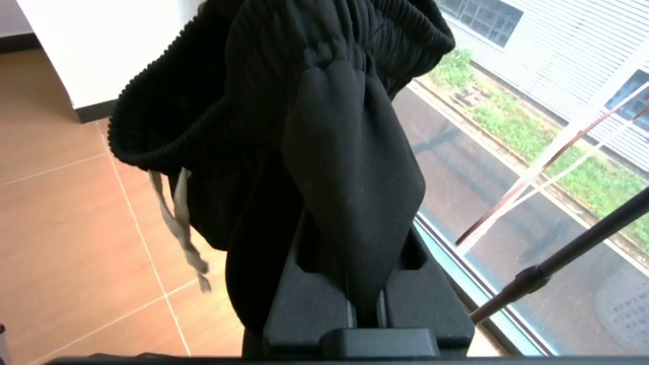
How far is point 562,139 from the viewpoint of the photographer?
81.8 centimetres

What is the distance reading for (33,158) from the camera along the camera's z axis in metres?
1.43

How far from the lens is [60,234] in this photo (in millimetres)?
1231

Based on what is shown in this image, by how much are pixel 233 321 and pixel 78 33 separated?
1329 mm

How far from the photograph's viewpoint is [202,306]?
115.0 cm

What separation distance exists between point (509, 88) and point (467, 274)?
731 mm

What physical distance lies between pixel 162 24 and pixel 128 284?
45.09 inches

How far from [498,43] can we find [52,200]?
1.70 meters

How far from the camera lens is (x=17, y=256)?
115.3 centimetres

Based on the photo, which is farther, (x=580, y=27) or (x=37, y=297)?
(x=37, y=297)

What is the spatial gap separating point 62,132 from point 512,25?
188.9 cm

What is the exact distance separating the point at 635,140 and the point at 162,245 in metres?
1.46

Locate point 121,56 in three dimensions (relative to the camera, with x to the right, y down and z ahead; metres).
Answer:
(-0.929, -0.586, 1.488)

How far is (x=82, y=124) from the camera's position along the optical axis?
63.33 inches

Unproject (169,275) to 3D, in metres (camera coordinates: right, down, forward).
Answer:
(-0.567, 0.341, 1.204)

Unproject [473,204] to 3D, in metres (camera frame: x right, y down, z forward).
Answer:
(0.539, 0.075, 1.167)

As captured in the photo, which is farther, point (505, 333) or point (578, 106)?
point (505, 333)

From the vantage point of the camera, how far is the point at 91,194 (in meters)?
1.37

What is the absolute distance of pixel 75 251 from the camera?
1.20 meters

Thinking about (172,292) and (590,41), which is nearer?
(590,41)

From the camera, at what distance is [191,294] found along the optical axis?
46.05 inches
